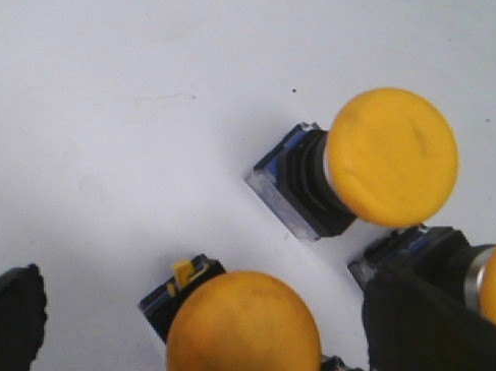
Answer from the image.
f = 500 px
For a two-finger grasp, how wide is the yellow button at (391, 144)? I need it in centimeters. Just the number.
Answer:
3.7
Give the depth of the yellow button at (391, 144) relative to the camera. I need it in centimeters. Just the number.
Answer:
13.5
